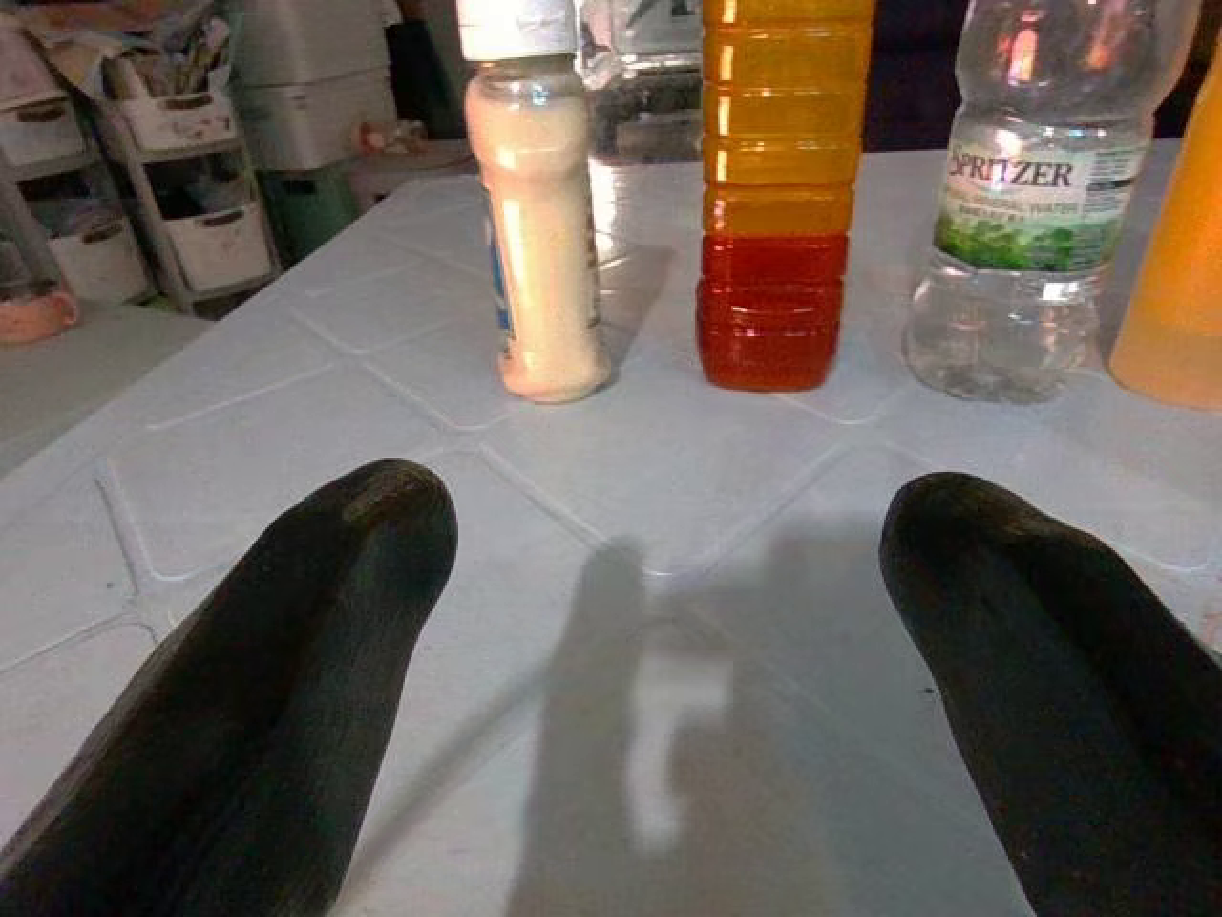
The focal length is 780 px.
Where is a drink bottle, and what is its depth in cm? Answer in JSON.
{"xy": [785, 190], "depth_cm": 26.3}
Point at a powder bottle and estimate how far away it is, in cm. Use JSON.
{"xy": [535, 209], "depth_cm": 26.1}
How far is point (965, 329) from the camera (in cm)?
28.3
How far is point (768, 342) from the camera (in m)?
0.291
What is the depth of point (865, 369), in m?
0.318
